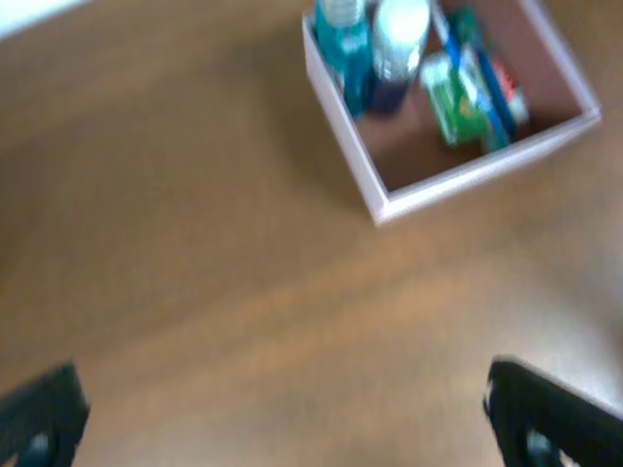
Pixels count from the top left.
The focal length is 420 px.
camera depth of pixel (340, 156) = 45.9 centimetres
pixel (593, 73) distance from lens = 45.7 centimetres
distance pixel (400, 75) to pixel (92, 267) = 37.7 centimetres
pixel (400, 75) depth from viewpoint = 38.0 centimetres
